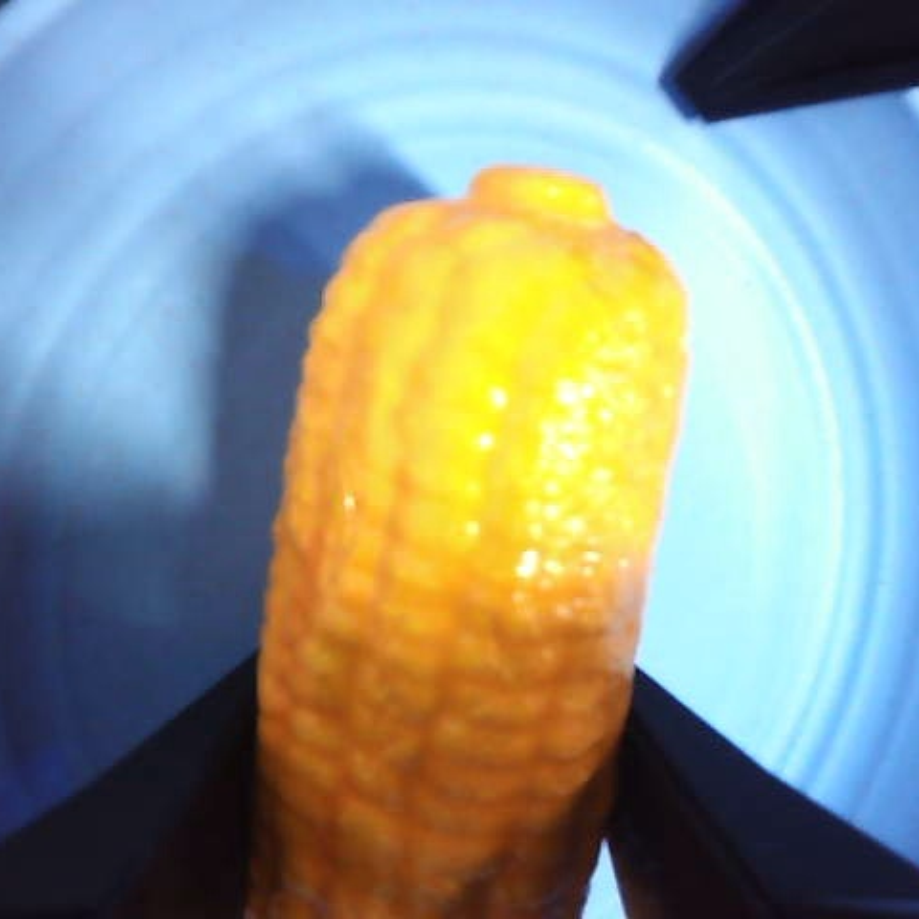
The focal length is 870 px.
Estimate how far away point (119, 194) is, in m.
0.110
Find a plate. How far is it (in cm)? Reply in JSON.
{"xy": [71, 267], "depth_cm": 11.0}
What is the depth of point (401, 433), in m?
0.087
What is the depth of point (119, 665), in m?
0.120
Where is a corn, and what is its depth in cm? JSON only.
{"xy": [481, 450], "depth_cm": 8.5}
